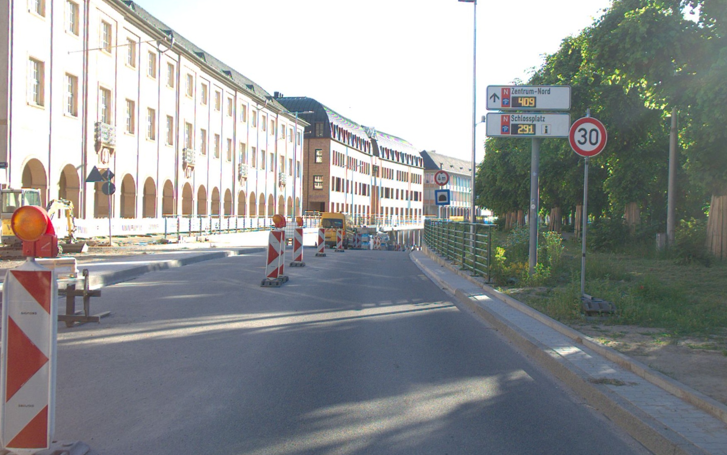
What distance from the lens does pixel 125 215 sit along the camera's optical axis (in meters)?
43.4

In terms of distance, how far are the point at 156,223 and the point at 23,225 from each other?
2113 centimetres

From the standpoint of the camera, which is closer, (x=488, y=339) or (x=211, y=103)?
(x=488, y=339)

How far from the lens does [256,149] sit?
7113 centimetres

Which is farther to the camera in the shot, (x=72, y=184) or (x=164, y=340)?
(x=72, y=184)

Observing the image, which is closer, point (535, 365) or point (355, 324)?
point (535, 365)

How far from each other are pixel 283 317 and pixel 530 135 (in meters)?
7.07

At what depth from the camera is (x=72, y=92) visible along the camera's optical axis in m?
35.4

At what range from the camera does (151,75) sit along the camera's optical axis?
1804 inches

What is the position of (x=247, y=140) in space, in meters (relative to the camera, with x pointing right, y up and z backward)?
(-11.67, 8.39, -67.88)

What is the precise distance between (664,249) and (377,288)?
12400mm

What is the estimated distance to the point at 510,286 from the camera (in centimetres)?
1417

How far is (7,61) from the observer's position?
96.3 ft

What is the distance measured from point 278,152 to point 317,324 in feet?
230

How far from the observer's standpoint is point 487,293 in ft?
44.0

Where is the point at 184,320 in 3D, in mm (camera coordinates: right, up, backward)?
(-2590, -1284, -9781)

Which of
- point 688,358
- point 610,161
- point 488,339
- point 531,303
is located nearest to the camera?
point 688,358

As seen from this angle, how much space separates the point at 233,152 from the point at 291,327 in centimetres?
5617

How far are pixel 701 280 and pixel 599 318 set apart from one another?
7530 mm

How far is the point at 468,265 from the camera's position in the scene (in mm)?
19194

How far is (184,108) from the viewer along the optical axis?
168ft

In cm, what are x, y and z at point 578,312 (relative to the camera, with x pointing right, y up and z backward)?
(308, -116, -959)

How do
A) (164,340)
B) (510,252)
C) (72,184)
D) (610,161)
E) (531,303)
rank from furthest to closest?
(72,184) → (610,161) → (510,252) → (531,303) → (164,340)
